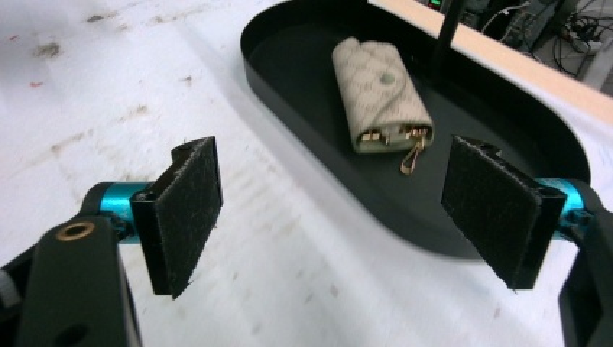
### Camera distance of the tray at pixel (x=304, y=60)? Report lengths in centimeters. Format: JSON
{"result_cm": 30.4}

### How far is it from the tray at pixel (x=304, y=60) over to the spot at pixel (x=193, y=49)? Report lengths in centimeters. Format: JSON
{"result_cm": 11.4}

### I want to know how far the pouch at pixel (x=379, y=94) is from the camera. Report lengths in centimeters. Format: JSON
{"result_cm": 22.9}

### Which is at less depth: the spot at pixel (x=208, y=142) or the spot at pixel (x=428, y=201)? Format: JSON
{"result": "spot at pixel (x=208, y=142)"}

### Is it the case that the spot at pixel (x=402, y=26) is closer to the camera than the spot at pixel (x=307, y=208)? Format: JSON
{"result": false}

